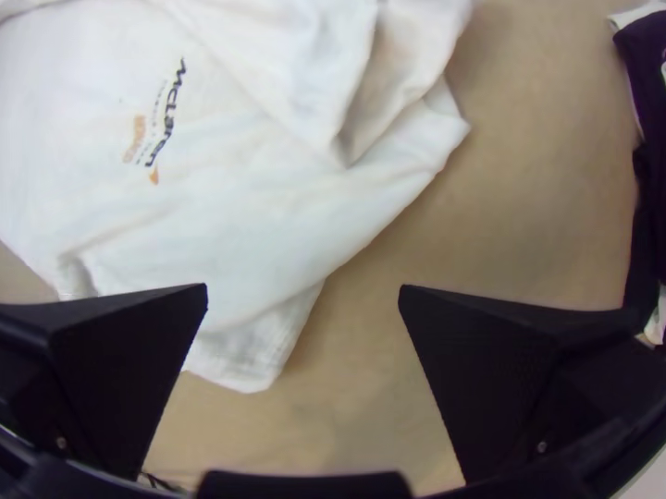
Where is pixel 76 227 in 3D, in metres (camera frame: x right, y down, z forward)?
(-0.200, -0.011, 0.189)

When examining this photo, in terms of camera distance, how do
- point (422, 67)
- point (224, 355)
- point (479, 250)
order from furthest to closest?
point (479, 250), point (224, 355), point (422, 67)

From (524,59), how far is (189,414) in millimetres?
360

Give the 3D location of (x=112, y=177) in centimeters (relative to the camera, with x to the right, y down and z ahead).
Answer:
(-15.5, -4.7, 18.0)

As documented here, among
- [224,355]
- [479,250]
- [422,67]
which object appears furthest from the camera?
[479,250]

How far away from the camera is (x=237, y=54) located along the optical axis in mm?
151

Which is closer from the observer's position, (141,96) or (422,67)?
(422,67)

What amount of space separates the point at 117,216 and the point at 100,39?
0.149m

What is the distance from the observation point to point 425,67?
0.136 metres

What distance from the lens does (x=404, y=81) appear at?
5.57 inches

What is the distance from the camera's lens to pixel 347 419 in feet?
0.679

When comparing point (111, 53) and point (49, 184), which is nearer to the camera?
point (111, 53)

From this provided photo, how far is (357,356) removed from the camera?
196 millimetres

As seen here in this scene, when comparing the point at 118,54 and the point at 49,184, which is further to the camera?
the point at 49,184

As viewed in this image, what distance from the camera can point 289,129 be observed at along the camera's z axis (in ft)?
0.556

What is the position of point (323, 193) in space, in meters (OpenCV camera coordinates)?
(-0.005, -0.030, 0.169)

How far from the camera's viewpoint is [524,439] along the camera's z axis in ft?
0.160

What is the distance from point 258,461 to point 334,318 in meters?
0.157

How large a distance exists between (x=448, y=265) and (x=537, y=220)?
0.227 ft

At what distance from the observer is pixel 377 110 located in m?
0.149

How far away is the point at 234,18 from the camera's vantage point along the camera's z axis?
0.148m

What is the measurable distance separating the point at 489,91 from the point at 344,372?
0.658 ft

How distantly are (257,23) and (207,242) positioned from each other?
0.444ft
